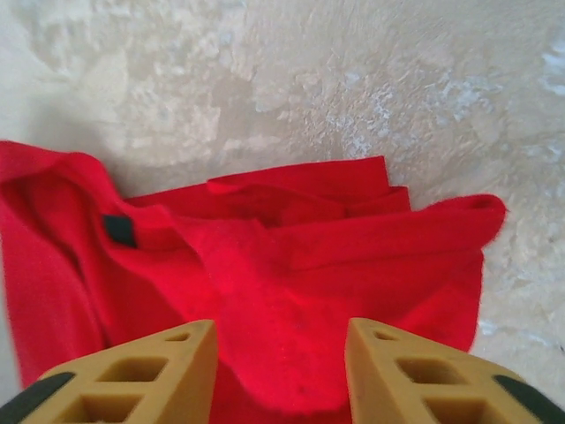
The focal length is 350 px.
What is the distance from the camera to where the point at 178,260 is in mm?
155

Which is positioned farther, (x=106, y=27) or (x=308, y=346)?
(x=106, y=27)

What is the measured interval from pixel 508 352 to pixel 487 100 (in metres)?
0.094

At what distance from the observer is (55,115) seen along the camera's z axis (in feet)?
0.670

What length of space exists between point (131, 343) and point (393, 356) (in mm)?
57

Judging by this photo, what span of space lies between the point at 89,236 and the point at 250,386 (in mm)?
115

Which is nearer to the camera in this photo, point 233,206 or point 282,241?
point 282,241

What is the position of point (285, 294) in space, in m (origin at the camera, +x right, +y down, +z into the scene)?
(0.002, 0.028, 0.116)

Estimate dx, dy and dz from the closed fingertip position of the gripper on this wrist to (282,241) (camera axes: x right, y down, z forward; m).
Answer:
(0.000, -0.023, 0.026)

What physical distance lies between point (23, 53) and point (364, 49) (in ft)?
0.671

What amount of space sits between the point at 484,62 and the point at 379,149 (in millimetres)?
47

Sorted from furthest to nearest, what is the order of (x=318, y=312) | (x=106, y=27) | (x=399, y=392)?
(x=106, y=27), (x=318, y=312), (x=399, y=392)

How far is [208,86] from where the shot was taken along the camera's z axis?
0.165 meters

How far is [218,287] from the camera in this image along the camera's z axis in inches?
5.06

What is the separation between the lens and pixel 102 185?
176 mm

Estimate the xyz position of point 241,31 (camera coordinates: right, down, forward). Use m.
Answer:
(-0.018, -0.081, 0.156)

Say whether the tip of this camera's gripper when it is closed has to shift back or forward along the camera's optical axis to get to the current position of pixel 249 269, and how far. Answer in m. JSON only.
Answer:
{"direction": "forward", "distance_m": 0.026}

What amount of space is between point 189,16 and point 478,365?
177mm

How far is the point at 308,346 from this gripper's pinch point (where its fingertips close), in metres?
0.026

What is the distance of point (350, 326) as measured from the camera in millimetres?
89

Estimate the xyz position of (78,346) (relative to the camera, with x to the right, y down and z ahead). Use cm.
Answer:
(-10.6, 7.2, 18.1)

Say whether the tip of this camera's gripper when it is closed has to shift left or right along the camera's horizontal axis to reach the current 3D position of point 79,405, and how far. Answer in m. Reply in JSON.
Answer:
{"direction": "left", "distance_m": 0.034}

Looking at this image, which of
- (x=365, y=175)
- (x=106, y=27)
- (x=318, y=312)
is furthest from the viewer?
(x=106, y=27)

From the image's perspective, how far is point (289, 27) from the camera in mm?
148

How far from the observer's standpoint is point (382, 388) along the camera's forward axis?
0.064m

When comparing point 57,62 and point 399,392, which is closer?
point 399,392

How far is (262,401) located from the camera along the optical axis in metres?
0.127
